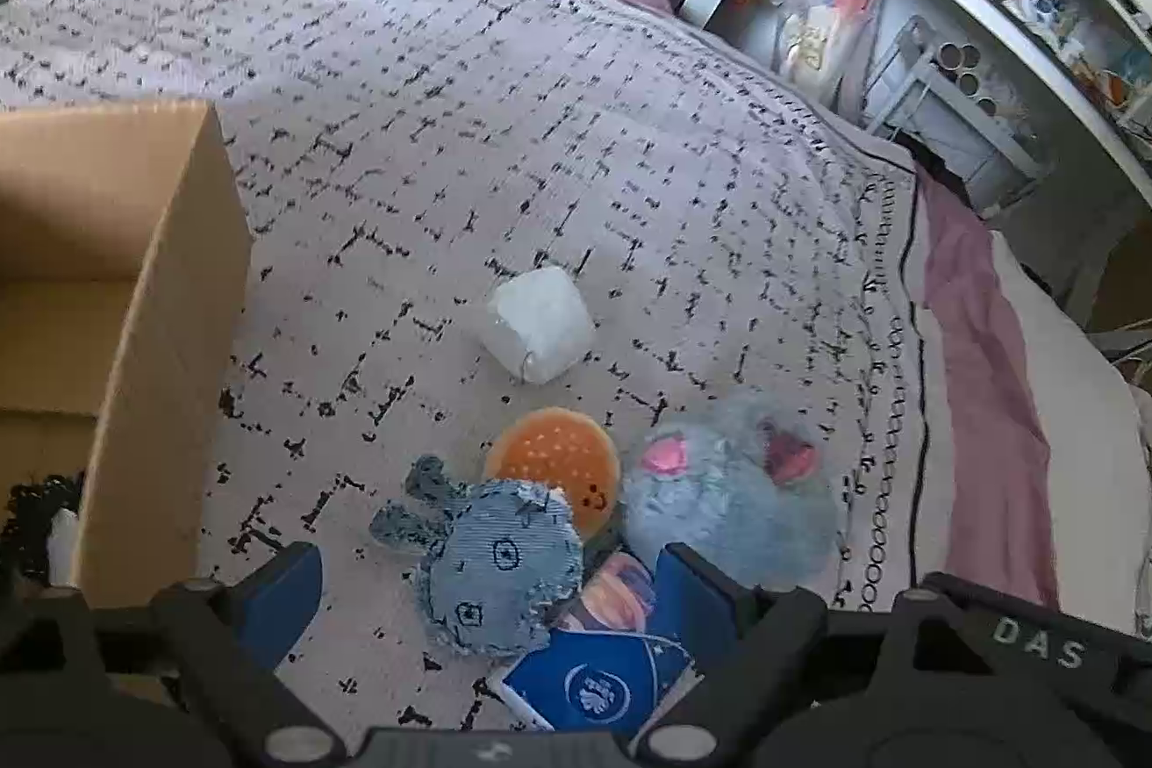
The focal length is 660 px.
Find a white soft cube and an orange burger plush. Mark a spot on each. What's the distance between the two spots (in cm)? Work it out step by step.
White soft cube: pixel (539, 324), depth ≈ 25.1 cm
Orange burger plush: pixel (550, 456), depth ≈ 22.3 cm
Gap across the image ≈ 4.8 cm
Depth gap = 25.1 - 22.3 = 2.8 cm
Total distance = sqrt(gap across the image^2 + depth gap^2) = sqrt(4.8^2 + 2.8^2) = 5.6 cm
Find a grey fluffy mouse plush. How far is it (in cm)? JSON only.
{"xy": [727, 506], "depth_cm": 20.0}
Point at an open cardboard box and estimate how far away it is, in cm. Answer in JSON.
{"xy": [174, 337], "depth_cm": 16.3}
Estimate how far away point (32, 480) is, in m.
0.193
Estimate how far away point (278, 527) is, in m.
0.213
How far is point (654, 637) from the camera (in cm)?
20.9
